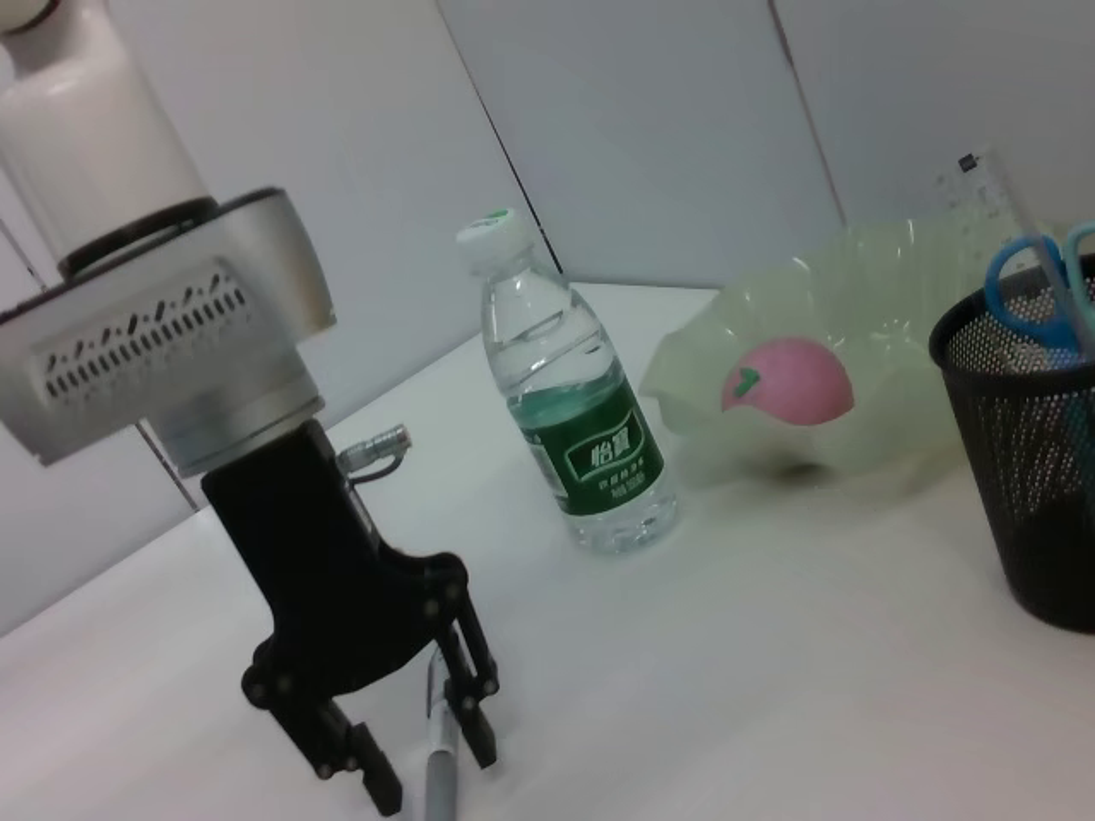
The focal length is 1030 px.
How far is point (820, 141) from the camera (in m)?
0.638
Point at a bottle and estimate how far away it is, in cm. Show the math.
Location: (560, 377)
Opposite edges: (481, 219), (643, 543)
Span in the image = √((643 − 481)² + (543 − 219)²) = 362 px
Physical span ≈ 18.0 cm
Distance = focal length × physical span ÷ span in the image = 1030 × 18.0 ÷ 362 = 51.2 cm
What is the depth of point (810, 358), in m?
0.509
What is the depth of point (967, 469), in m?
0.470
